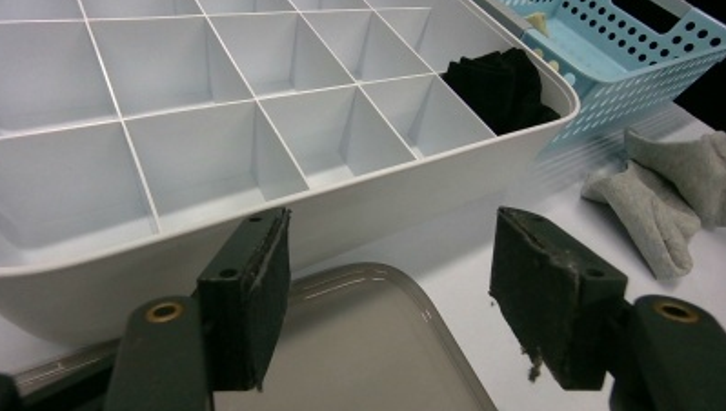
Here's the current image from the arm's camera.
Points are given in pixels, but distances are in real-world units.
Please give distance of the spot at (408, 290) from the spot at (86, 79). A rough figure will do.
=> Approximately 9 in.
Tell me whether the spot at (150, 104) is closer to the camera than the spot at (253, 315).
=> No.
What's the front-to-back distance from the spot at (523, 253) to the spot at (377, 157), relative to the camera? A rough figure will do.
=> Approximately 6 in.
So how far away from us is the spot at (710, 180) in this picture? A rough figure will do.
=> Approximately 12 in.
